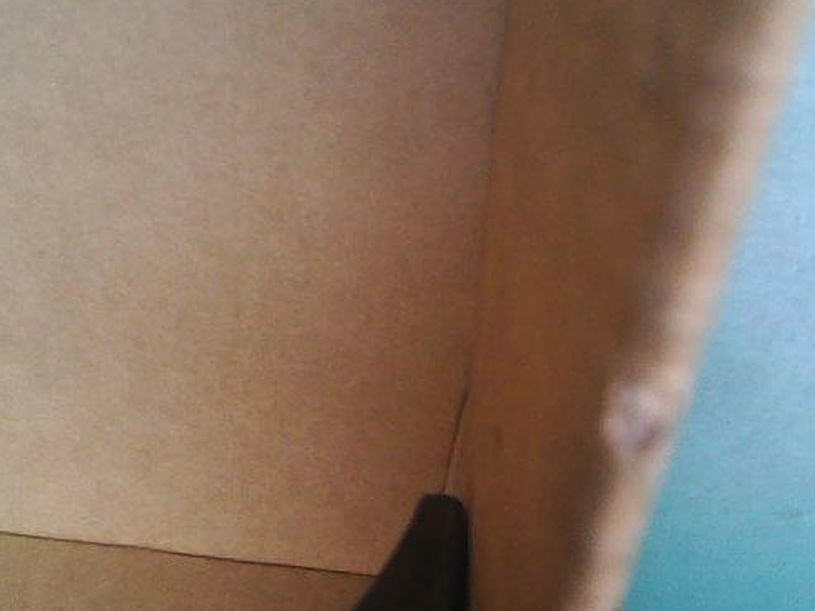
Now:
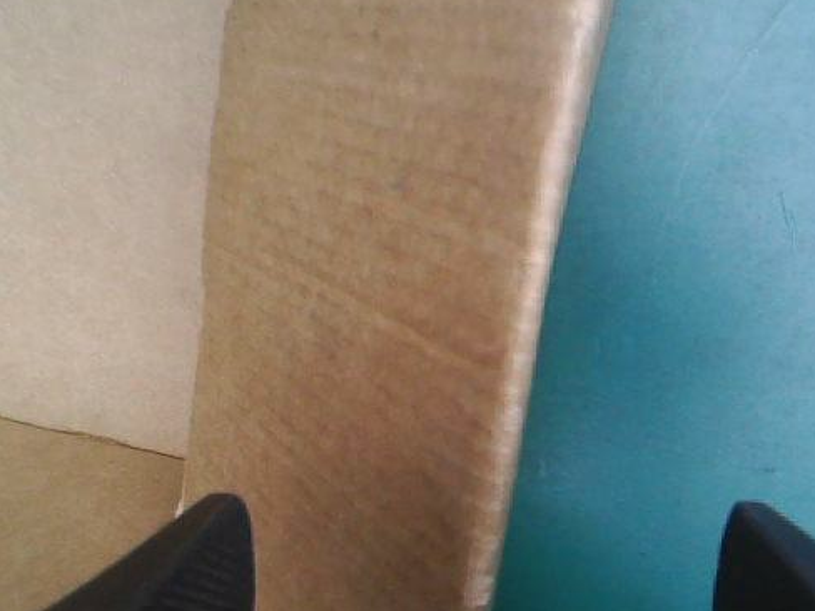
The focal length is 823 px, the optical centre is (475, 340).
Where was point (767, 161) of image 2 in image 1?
[810, 151]
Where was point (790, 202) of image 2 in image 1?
out of view
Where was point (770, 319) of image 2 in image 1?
[805, 338]
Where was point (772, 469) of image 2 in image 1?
[799, 513]
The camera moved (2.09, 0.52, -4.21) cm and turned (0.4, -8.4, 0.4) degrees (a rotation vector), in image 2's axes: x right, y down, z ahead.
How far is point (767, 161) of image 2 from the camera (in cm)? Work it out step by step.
In image 1: (810, 151)
Lens distortion: small
Corrected for the turn = (810, 151) rotated by (-0.4, 8.4, -0.4) degrees = (959, 140)
Disparity in x = 959 - 767 = 192 px
Pixels from centre = 959 - 475 = 484 px
Depth = (focal length * move right - pixels from centre * move ahead) / disparity = (823 * 2.09 - 484 * (-4.21)) / 192 = (1720.07 - (-2037.64)) / 192 = 3757.71 / 192 = 19.6 cm
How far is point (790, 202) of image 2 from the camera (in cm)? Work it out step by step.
In image 1: out of view, so can't triangulate
Depth: about 19.8 cm
